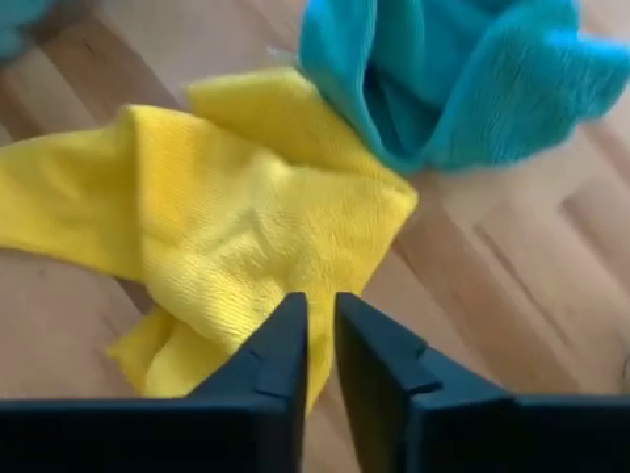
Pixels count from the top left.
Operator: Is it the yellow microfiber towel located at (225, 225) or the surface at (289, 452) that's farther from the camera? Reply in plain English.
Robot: Between the yellow microfiber towel located at (225, 225) and the surface at (289, 452), the one lying at greater depth is the yellow microfiber towel located at (225, 225).
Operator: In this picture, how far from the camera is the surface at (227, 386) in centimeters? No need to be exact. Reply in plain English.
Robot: Measured from the camera, the surface at (227, 386) is 6 cm away.
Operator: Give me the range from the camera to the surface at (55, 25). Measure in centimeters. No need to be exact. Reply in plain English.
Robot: The z-distance from the camera to the surface at (55, 25) is 24 cm.
